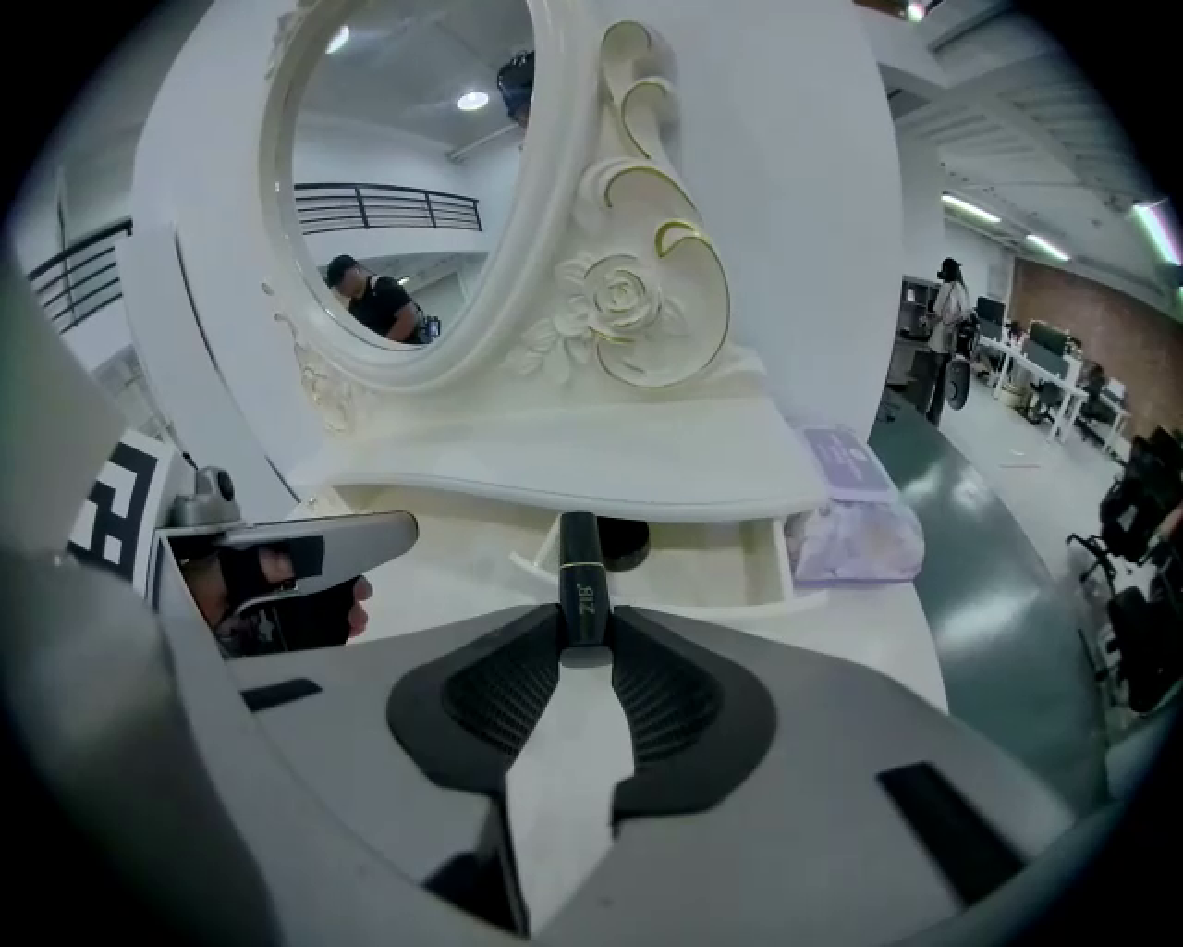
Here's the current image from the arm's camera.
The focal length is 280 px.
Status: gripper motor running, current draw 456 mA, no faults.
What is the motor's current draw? 456 mA
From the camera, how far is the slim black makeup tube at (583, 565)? Roughly 12 cm.
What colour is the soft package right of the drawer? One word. Purple
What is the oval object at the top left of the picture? a mirror
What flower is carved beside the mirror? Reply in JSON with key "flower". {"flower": "rose"}
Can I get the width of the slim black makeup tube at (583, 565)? Best guess: 2 cm.
